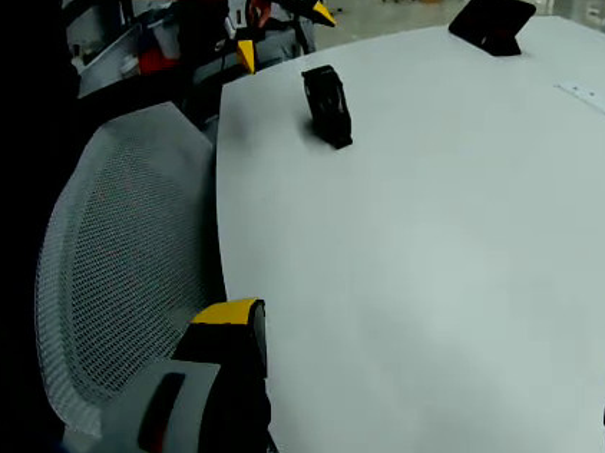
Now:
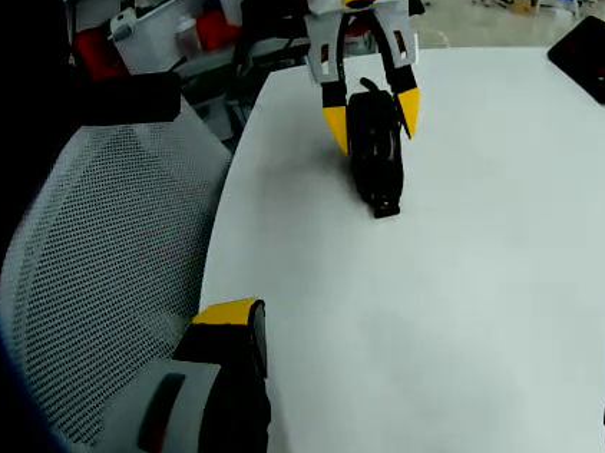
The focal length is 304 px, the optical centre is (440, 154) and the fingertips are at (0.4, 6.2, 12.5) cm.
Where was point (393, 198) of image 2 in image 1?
[347, 136]
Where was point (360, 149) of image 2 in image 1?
[318, 102]
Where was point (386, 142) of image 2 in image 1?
[335, 94]
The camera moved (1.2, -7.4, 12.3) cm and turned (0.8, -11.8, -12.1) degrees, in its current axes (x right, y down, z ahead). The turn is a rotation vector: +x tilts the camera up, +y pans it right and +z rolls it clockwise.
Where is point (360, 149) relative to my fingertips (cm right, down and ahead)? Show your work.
In image 1: (318, 102)
Lens distortion: too large to triangulate
Estimated depth: about 26.3 cm
Right of the camera: about -7.1 cm
Down from the camera: about -0.4 cm
From the fingertips = (right, down, depth) - fingertips = (-7.1, -0.4, 26.3) - (0.4, 6.2, 12.5) = (-7.5, -6.6, 13.8) cm
Is that point where the fingertips would close? no
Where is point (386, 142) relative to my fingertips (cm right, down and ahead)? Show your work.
In image 1: (335, 94)
Lens distortion: too large to triangulate
Estimated depth: about 25.7 cm
Right of the camera = (x - centre x) * depth / focal length = (386 - 440) * 25.7 / 304 = -4.6 cm
Down from the camera = (y - centre y) * depth / focal length = (142 - 154) * 25.7 / 304 = -1.0 cm
From the fingertips = (right, down, depth) - fingertips = (-4.6, -1.0, 25.7) - (0.4, 6.2, 12.5) = (-5.0, -7.2, 13.2) cm
Is that point where the fingertips would close? no
